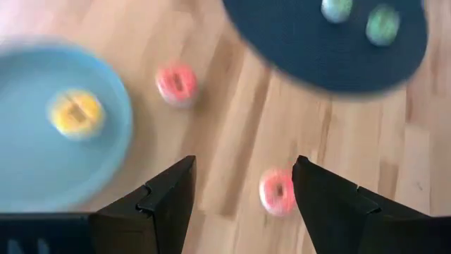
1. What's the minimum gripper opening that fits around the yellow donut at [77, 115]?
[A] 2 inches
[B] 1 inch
A
